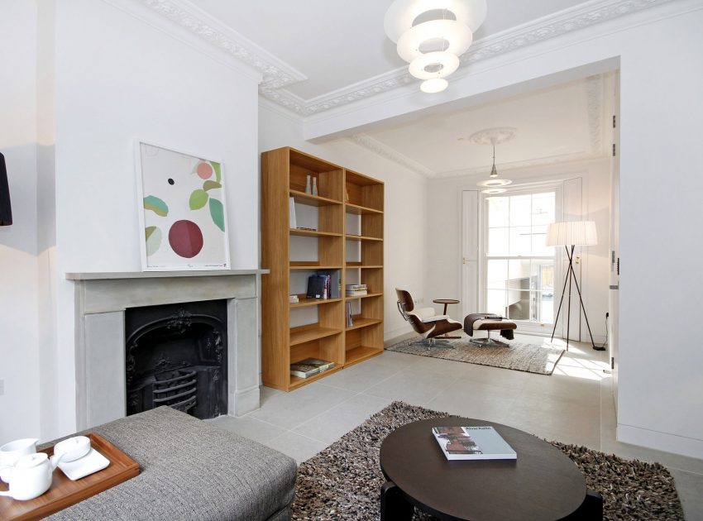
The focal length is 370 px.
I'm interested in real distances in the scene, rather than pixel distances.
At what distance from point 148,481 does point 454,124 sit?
4.63 meters

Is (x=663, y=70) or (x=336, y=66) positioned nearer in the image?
(x=663, y=70)

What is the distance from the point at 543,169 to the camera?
6148mm

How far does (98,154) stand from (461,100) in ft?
9.20

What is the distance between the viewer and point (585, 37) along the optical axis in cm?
266

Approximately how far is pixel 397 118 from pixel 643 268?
2430 millimetres

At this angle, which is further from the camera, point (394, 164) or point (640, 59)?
point (394, 164)

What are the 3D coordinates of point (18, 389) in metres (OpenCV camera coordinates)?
(-1.91, 0.74, 2.10)

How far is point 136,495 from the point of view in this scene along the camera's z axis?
3.68 ft

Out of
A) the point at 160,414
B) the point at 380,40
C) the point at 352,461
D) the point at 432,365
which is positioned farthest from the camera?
the point at 432,365

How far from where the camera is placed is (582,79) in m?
3.48

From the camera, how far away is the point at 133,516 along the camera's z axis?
3.41 ft

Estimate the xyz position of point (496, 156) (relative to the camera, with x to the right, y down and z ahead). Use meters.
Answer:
(2.34, -1.67, 5.91)

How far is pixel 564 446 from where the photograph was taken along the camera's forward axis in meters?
2.32

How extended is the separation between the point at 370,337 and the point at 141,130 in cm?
359

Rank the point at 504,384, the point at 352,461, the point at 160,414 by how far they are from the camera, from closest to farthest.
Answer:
1. the point at 160,414
2. the point at 352,461
3. the point at 504,384

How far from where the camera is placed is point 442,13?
8.16 ft

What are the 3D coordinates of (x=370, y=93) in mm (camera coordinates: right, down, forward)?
(185, -1663, 3639)

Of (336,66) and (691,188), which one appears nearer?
(691,188)

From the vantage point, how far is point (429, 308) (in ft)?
18.2

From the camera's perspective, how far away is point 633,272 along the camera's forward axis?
2.43m

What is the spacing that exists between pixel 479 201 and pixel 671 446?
16.4 ft

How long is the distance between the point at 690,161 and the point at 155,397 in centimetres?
378
